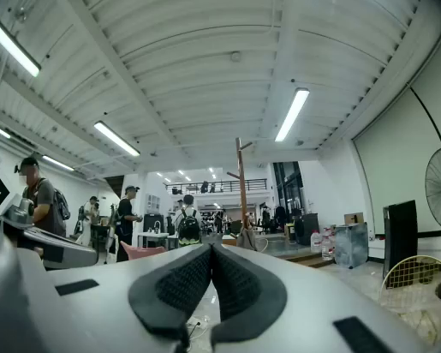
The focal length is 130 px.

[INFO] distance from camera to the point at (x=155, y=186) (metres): 4.84
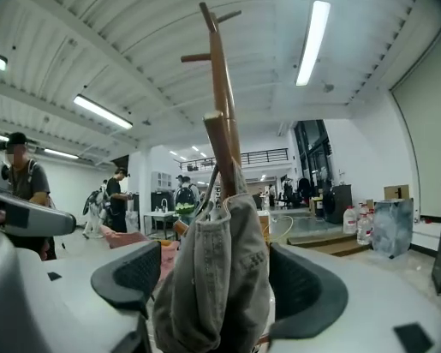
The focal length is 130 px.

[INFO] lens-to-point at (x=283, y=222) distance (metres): 3.58
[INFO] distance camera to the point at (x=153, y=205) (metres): 3.86
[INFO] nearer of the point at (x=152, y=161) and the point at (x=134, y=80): point at (x=134, y=80)
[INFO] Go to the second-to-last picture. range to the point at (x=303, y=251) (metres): 3.10
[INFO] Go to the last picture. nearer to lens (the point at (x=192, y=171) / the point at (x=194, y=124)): point at (x=194, y=124)
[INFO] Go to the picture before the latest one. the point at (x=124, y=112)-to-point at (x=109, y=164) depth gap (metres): 2.00
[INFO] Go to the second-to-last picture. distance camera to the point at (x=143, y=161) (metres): 4.29
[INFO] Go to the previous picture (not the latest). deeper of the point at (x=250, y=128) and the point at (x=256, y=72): point at (x=250, y=128)
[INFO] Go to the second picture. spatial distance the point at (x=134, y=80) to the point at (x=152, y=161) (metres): 2.96
